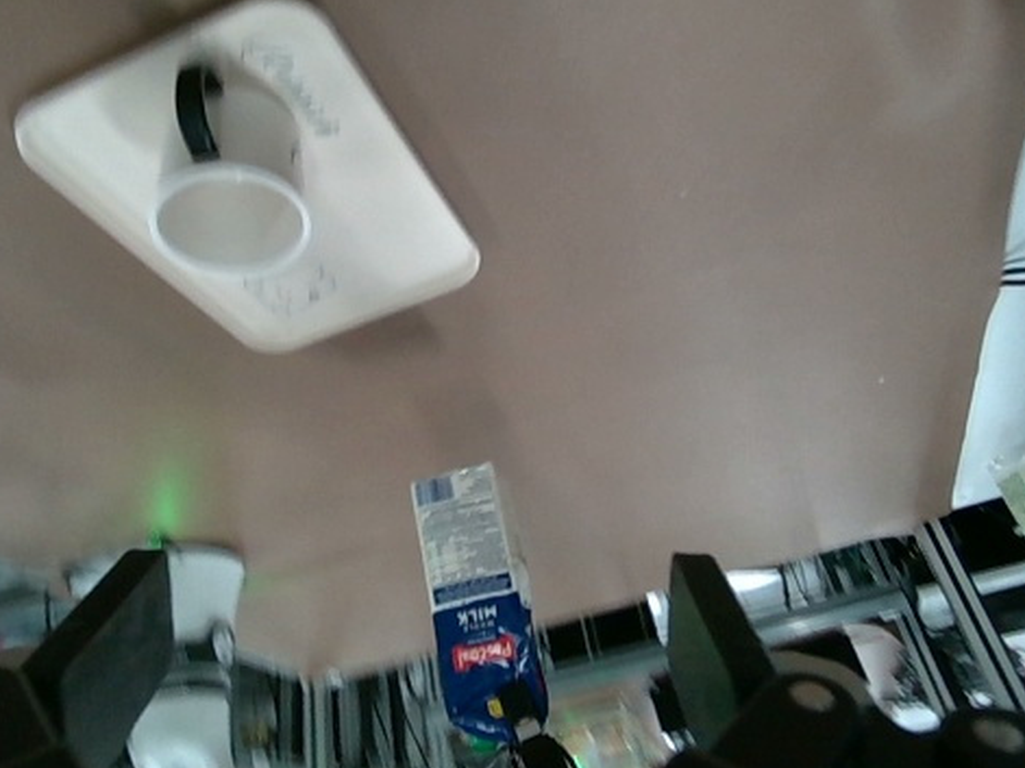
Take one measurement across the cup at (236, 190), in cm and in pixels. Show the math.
Actual size: about 12.3 cm
Opposite edges: (221, 272), (257, 82)
Size in the image = sqrt((257 - 221)^2 + (272 - 82)^2) = 193 px
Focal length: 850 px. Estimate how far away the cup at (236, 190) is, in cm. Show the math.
Distance from the camera = focal length * actual size / size in the image = 850 * 12.3 / 193 = 54.2 cm
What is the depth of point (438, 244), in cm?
68.0
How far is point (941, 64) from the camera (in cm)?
60.8
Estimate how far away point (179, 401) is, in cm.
80.4
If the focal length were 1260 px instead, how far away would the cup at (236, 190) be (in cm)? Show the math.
Distance from the camera = focal length * actual size / size in the image = 1260 * 12.3 / 193 = 80.3 cm
